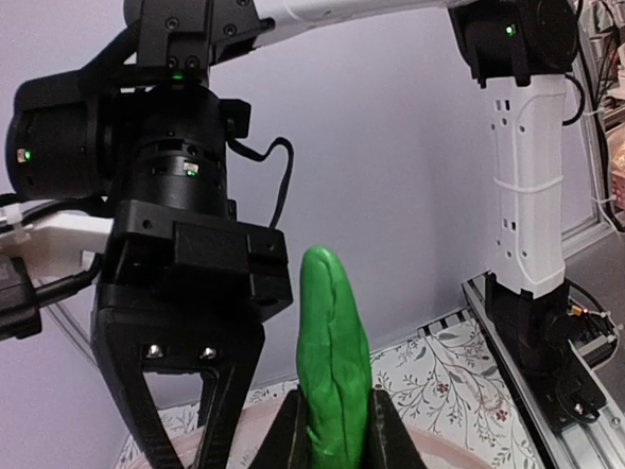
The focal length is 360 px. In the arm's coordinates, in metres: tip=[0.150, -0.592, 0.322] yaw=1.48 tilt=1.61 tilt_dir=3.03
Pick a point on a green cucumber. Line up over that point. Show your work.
Green cucumber: pixel (333, 359)
Where the gripper would land: (337, 404)
Offset right in the picture ≈ 0.008 m
Offset up in the picture ≈ -0.003 m
Picture right, in the arm's axes = (cos(yaw), sin(yaw)) = (cos(1.48), sin(1.48)) = (0.091, 0.996)
Picture up, in the arm's axes = (-sin(yaw), cos(yaw)) = (-0.996, 0.091)
Move = offset right × picture right + offset up × picture up = 0.008 × (0.091, 0.996) + (-0.003) × (-0.996, 0.091) = (0.004, 0.008) m
Goal = tip + move = (0.150, -0.592) + (0.004, 0.008) = (0.154, -0.584) m
Distance to move = √(0.004² + 0.008²) = 0.009 m
Lined up to begin with (within 0.02 m)? 0.009 < 0.02, so yes
